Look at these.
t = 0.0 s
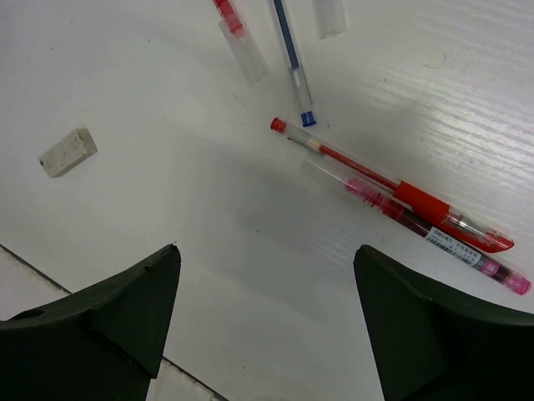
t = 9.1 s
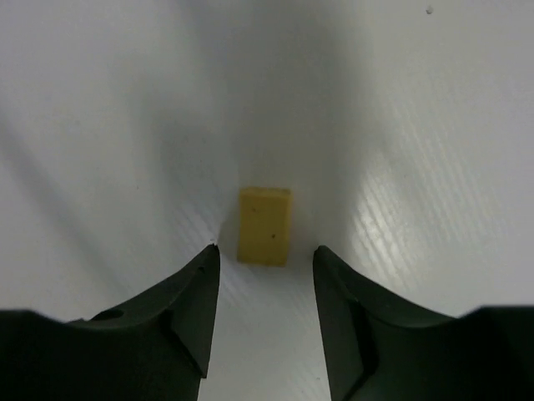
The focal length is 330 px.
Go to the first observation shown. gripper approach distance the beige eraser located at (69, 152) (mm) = 123
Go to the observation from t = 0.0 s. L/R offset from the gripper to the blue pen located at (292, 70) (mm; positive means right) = 15
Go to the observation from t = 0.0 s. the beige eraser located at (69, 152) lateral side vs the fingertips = left
